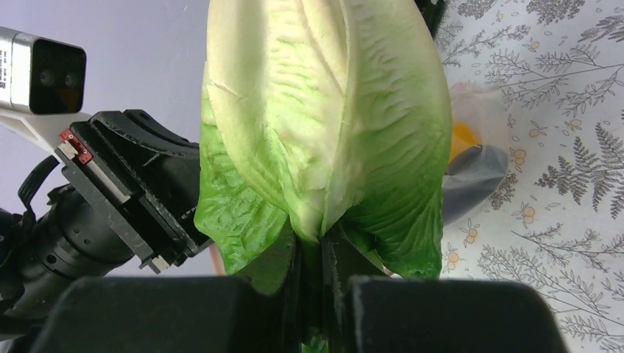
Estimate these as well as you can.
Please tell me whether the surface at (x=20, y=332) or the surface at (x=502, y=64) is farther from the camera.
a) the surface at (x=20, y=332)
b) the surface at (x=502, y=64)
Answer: b
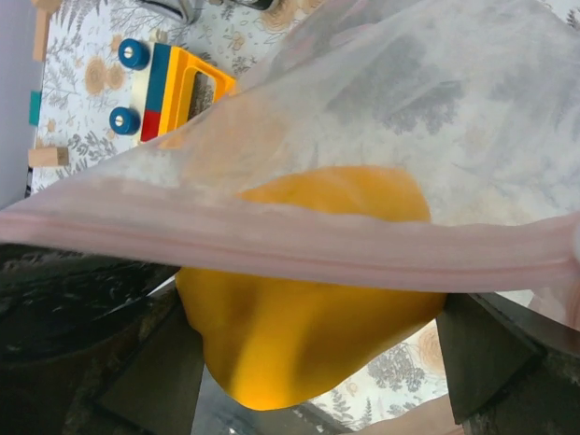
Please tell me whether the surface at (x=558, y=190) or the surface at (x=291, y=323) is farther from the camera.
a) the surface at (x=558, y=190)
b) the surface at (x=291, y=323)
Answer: a
